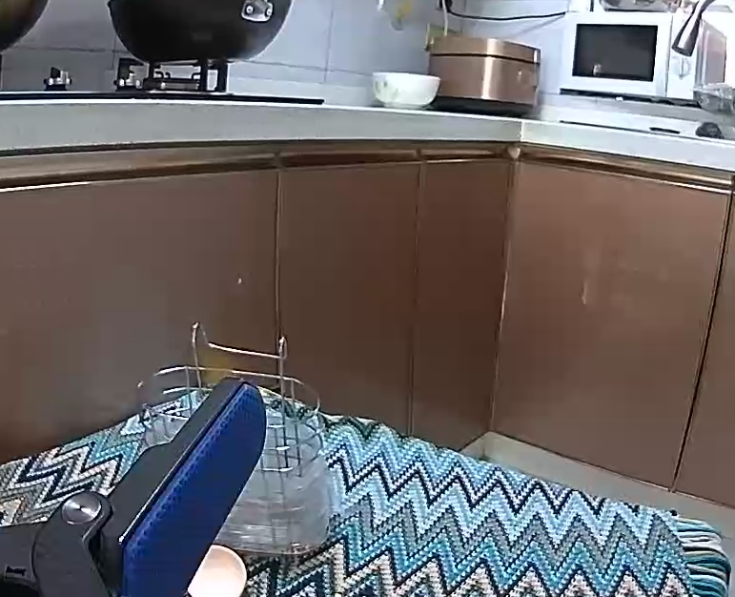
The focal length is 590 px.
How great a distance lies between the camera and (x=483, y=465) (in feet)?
1.92

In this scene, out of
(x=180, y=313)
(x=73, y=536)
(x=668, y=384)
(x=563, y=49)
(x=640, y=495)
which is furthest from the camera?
(x=563, y=49)

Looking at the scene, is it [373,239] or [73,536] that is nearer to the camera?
[73,536]

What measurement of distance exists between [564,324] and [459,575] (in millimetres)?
813

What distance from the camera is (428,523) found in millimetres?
500

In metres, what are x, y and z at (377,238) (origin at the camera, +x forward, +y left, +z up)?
(0.905, -0.016, 0.091)

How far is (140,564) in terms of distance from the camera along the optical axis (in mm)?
80

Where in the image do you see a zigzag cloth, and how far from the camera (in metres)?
(522, 594), 0.406 metres

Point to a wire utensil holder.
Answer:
[288, 481]

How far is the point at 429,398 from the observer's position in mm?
1132

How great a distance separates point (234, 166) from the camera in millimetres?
680

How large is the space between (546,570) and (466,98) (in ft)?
4.26

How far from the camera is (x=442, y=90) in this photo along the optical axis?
59.29 inches

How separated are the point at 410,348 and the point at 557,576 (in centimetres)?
63.8

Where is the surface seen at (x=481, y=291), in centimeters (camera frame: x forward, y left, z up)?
(117.8, -23.1, 1.4)

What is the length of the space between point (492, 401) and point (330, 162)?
0.76 m

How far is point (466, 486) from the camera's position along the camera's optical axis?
0.55 meters

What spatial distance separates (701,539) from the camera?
1.431ft

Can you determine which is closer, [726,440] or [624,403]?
[726,440]
